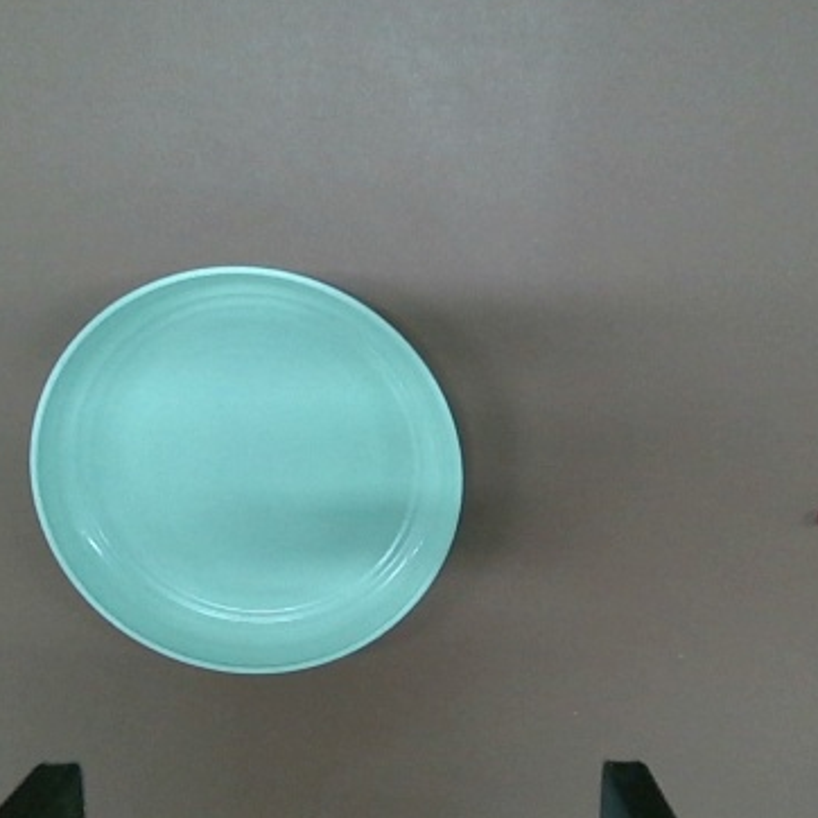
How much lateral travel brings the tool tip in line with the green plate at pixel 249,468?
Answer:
Just about 6 cm left.
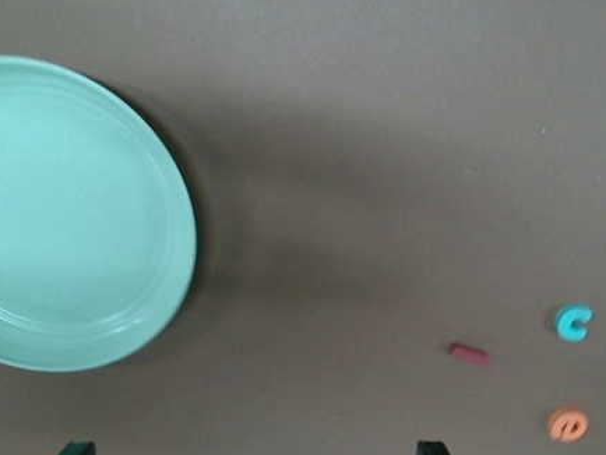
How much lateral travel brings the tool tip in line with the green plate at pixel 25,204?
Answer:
Just about 16 cm left.
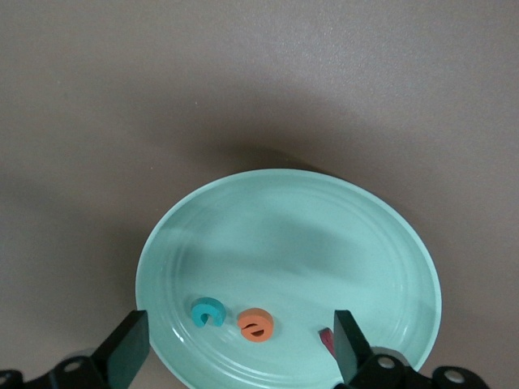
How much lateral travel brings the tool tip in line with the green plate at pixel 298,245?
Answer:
Just about 3 cm right.
